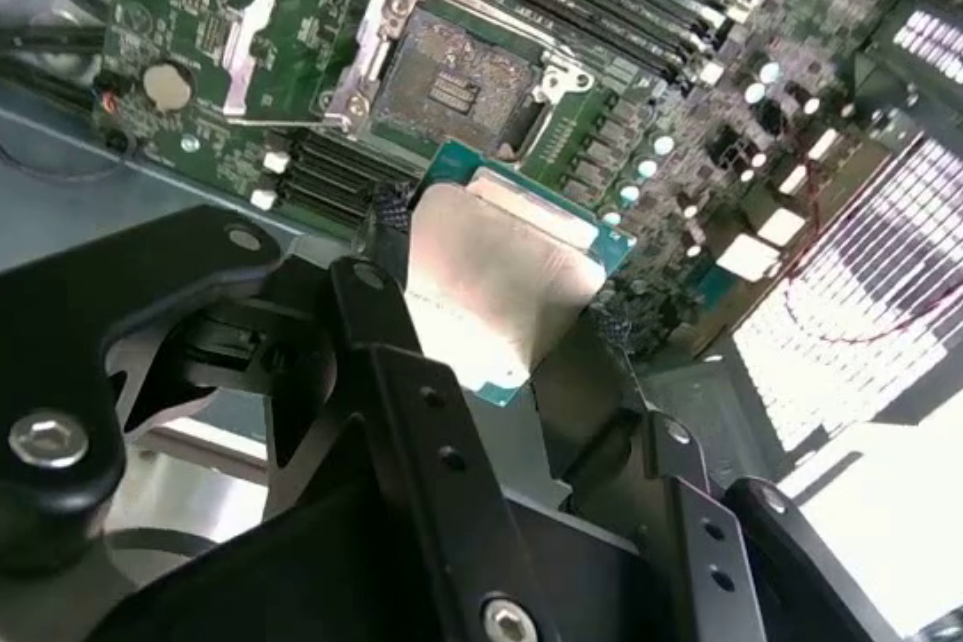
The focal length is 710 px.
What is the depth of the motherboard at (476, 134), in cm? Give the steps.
Physical span ≈ 32.0 cm
Endpoints: (133, 134), (864, 134)
Apparent span = 864 − 133 = 731 px
Distance = focal length × physical span / apparent span = 710 × 32.0 / 731 = 31.1 cm
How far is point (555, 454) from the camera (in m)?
0.138
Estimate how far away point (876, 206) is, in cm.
27.4
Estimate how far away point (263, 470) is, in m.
0.233
